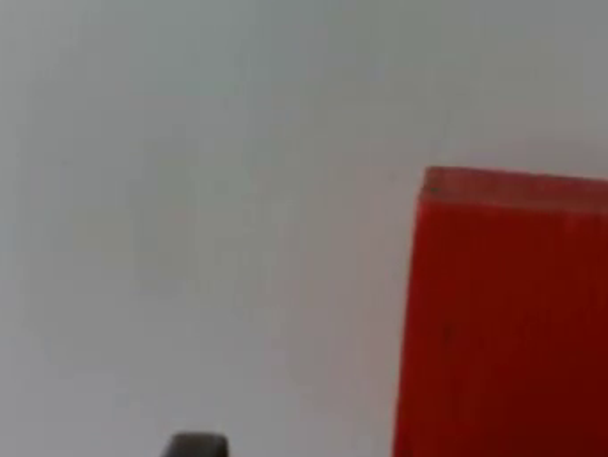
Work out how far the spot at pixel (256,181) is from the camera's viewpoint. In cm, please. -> 19.2cm
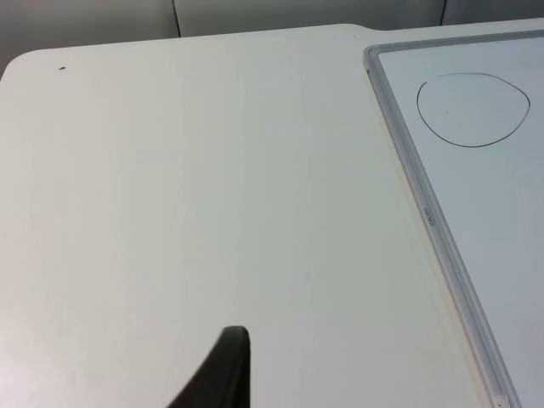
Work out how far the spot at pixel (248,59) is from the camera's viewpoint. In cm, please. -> 69.7cm
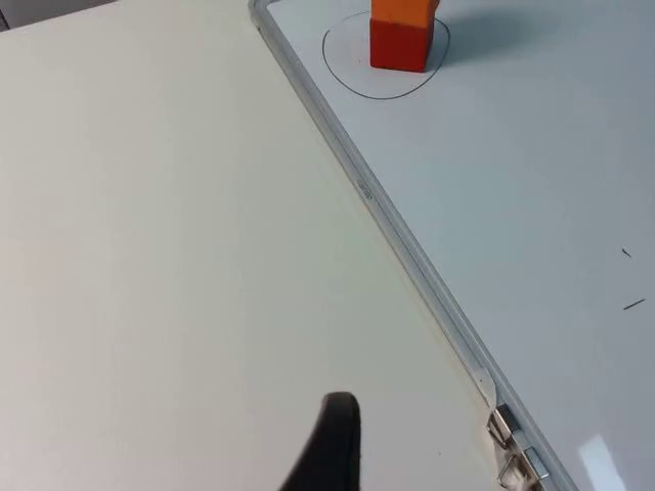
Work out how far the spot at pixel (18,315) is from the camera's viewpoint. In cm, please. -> 45.5cm
